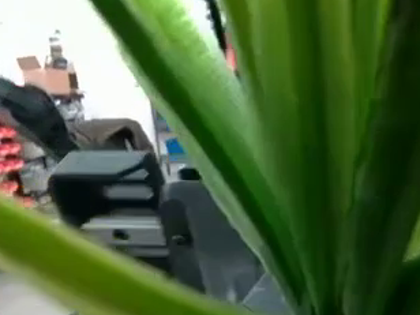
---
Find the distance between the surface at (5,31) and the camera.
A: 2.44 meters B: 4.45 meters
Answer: B
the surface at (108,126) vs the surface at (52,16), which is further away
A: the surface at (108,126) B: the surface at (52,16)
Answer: B
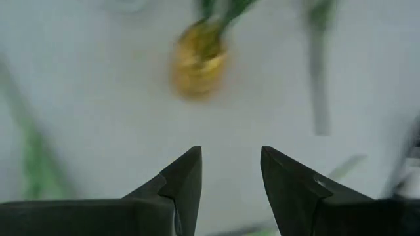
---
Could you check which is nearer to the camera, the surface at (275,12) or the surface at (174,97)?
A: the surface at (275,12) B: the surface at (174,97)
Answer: B
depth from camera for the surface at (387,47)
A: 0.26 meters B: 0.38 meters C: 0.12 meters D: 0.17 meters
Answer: B
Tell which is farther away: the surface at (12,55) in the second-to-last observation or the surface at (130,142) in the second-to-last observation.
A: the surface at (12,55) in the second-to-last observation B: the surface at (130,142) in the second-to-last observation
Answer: A
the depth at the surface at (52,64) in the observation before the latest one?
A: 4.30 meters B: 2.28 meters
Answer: A
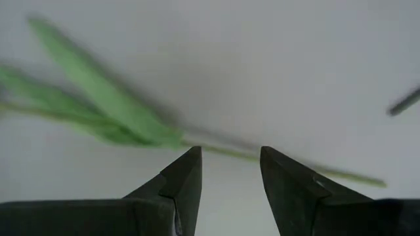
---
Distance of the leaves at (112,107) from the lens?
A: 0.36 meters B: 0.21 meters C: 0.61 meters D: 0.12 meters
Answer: D
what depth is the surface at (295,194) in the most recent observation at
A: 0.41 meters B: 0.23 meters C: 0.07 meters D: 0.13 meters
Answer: C
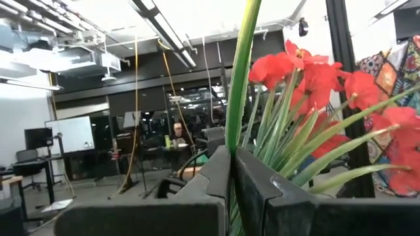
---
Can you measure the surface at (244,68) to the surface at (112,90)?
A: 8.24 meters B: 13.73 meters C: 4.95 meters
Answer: C
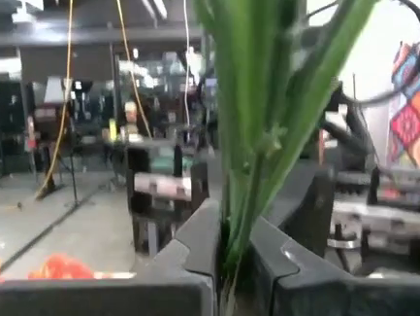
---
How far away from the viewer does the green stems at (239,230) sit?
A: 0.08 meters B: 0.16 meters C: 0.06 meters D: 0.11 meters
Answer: A
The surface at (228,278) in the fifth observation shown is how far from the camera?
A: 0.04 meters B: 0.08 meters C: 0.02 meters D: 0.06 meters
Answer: B
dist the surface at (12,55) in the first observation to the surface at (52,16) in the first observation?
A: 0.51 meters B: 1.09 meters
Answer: A
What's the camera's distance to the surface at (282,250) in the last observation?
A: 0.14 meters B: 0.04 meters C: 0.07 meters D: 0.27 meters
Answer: C
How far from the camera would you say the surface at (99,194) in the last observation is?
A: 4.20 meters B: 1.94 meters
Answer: A
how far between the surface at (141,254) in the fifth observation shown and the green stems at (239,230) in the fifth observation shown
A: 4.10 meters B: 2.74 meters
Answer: B
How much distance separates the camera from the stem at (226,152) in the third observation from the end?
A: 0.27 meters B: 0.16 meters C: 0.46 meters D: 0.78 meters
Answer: B
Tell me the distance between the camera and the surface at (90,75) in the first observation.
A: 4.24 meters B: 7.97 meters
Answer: A
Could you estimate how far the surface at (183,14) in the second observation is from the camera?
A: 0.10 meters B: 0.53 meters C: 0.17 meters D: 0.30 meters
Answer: D
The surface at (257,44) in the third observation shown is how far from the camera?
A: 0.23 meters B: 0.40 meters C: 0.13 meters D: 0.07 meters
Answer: C
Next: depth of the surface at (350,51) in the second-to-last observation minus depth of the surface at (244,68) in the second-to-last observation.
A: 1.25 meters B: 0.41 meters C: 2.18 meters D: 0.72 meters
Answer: B
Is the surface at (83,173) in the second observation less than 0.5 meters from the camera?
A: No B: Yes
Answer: B
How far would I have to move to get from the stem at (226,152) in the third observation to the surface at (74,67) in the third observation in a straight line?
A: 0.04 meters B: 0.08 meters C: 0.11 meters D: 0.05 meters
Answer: C
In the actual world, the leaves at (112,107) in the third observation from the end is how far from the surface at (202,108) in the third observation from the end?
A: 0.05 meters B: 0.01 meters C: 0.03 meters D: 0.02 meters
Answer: A
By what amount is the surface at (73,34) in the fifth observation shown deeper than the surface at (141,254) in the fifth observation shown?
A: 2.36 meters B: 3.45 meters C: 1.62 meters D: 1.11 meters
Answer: C
